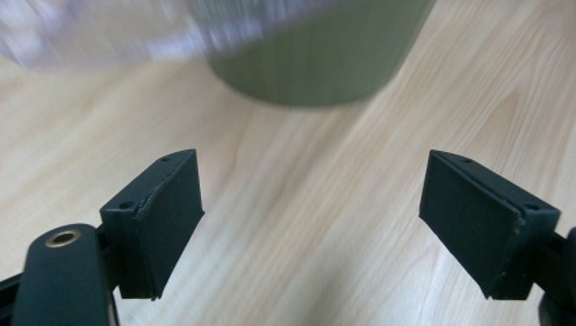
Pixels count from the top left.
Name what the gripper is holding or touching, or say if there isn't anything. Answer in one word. Nothing
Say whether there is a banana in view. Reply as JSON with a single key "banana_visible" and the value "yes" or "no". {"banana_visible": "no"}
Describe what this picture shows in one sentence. Two black gripper fingers are open above a light wood-grain surface, with the lower part of a dull green container and a blurry, translucent pale purple material at the top of the view.
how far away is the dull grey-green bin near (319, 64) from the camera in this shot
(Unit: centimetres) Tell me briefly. That's 16.6 cm.
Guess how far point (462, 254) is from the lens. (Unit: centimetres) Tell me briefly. Its depth is about 7.7 cm.
